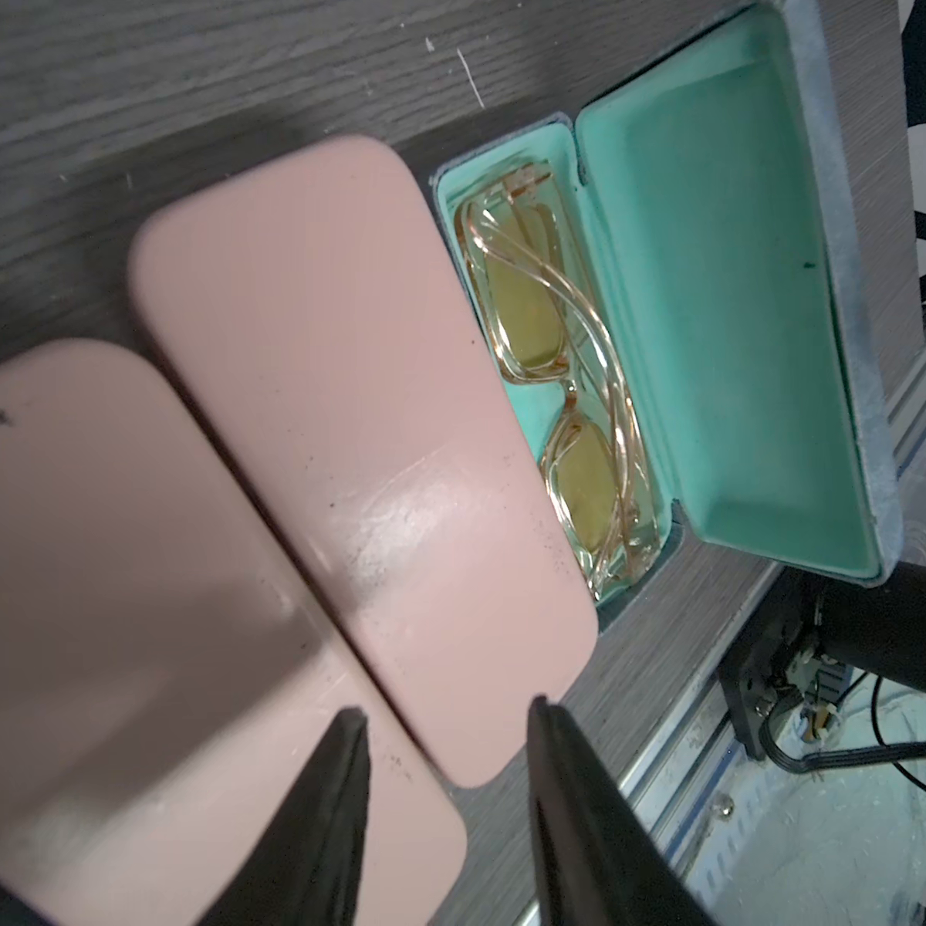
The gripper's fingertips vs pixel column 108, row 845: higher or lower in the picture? Higher.
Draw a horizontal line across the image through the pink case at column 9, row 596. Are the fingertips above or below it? Below.
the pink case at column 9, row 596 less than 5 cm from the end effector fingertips No.
